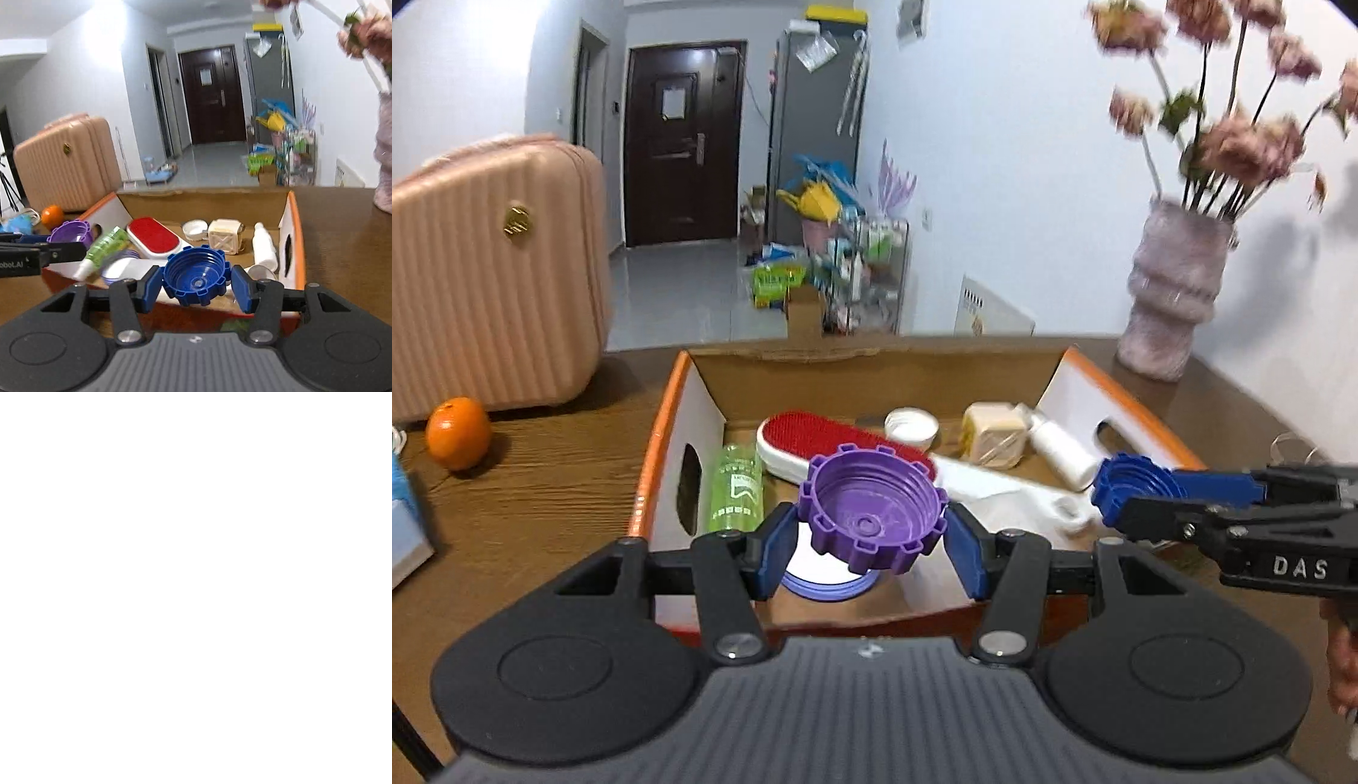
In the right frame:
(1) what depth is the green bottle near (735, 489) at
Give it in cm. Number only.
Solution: 24.7
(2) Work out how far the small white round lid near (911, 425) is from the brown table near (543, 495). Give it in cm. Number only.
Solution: 28.5
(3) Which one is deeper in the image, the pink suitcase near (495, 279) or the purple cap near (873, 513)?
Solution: pink suitcase
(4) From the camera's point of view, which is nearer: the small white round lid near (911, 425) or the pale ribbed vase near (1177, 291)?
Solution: small white round lid
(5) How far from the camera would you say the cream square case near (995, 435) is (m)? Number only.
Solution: 0.317
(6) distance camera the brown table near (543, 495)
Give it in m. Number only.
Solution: 0.255
